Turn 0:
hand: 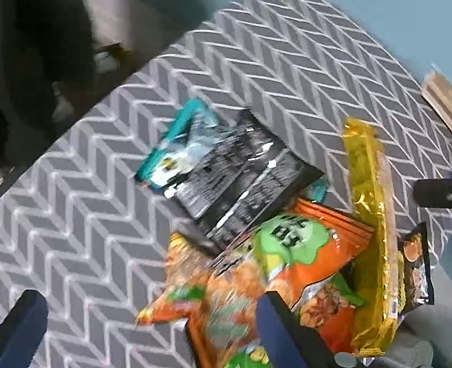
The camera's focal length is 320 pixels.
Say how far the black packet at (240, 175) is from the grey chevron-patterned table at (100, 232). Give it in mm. 137mm.
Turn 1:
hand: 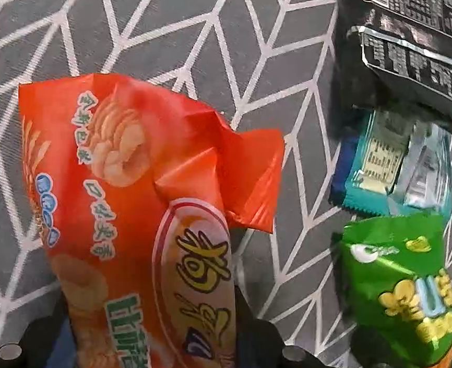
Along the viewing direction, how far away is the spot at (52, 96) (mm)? 84mm.
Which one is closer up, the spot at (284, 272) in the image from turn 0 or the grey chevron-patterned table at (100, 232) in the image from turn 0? The spot at (284, 272) in the image from turn 0.
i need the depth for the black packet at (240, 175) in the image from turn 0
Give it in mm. 253mm.
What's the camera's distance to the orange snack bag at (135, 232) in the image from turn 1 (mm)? 87mm.
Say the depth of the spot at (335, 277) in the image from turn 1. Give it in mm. 165mm.
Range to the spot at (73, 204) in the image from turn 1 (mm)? 85mm.
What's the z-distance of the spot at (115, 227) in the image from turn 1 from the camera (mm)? 87mm.
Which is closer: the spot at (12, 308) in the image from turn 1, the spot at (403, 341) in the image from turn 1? The spot at (12, 308) in the image from turn 1.
